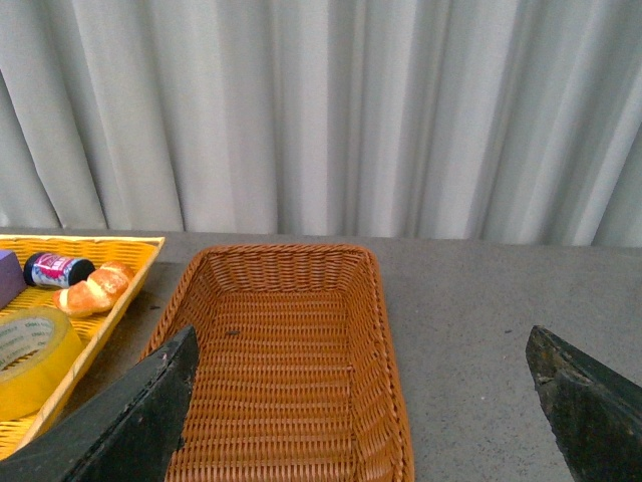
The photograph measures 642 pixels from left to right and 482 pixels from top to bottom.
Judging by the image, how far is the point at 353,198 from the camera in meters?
0.727

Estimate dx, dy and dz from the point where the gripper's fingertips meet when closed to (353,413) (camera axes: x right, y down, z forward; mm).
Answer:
(23, 140, 286)

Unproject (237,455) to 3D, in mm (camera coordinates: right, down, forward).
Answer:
(-74, 183, 347)

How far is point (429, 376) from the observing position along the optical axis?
1.453ft

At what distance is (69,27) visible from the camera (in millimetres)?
571

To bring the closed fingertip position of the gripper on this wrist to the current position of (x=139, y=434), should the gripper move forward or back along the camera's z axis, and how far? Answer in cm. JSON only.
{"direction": "back", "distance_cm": 2.5}

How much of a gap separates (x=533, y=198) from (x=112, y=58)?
689mm

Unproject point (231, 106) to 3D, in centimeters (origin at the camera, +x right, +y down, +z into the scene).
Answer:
(-13.6, -20.9, 59.9)

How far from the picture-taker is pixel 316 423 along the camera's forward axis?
0.377 meters

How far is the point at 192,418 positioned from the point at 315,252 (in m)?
0.255

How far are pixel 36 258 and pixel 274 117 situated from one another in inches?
15.90

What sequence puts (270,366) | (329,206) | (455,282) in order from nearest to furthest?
(270,366), (455,282), (329,206)

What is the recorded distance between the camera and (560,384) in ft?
0.286

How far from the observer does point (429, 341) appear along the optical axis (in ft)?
1.603

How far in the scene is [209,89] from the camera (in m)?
0.594

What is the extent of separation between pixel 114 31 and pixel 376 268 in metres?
0.482

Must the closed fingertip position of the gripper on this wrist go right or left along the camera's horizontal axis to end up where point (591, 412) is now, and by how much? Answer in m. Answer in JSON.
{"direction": "right", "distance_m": 0.046}

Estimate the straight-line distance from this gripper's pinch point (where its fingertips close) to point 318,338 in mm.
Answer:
384

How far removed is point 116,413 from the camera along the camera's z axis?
0.069m

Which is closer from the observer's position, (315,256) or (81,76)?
(315,256)

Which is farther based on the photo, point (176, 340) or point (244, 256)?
point (244, 256)

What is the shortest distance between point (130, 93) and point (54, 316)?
1.120 ft

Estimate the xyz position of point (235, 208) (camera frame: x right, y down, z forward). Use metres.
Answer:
(-0.151, -0.066, 0.700)

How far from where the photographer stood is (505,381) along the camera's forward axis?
43.8 centimetres

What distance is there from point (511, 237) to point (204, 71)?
59.0 cm

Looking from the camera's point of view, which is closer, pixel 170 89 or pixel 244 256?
pixel 244 256

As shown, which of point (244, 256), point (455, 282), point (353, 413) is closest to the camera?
point (353, 413)
